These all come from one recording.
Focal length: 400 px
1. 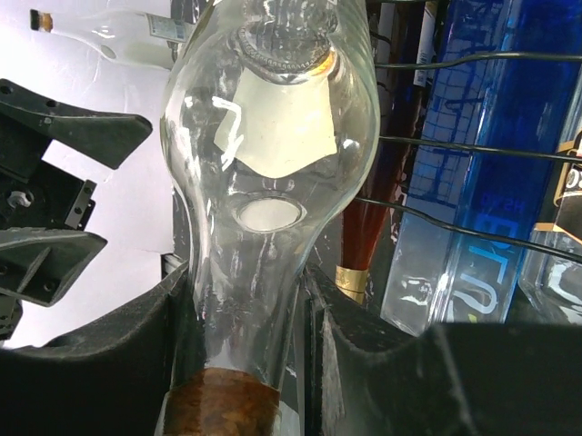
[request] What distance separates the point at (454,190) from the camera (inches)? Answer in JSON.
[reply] {"estimate_in": 9.8}
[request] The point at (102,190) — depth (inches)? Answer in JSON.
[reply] {"estimate_in": 30.4}
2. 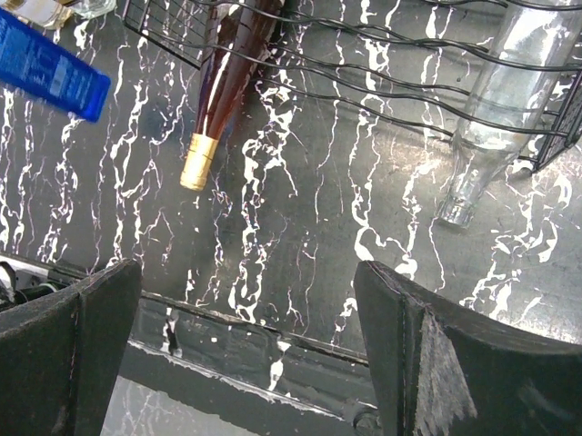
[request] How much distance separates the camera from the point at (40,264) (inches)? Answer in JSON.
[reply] {"estimate_in": 23.8}
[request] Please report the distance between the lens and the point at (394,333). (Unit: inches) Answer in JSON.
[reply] {"estimate_in": 4.3}
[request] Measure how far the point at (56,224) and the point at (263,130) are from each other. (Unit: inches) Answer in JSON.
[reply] {"estimate_in": 14.7}
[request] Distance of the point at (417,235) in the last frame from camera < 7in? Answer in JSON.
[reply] {"estimate": false}
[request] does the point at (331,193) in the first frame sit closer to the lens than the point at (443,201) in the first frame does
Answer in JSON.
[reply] {"estimate": true}
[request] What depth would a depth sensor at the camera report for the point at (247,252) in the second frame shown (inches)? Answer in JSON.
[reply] {"estimate_in": 18.4}
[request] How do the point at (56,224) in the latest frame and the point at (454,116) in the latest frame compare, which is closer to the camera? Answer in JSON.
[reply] {"estimate": "point at (454,116) in the latest frame"}
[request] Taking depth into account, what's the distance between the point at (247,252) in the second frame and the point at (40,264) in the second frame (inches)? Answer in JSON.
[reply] {"estimate_in": 14.8}
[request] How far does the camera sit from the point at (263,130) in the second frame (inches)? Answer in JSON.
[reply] {"estimate_in": 18.2}
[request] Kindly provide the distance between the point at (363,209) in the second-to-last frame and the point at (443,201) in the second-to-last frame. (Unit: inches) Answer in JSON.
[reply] {"estimate_in": 3.7}
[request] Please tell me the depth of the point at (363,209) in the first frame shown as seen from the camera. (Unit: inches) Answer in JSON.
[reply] {"estimate_in": 13.4}
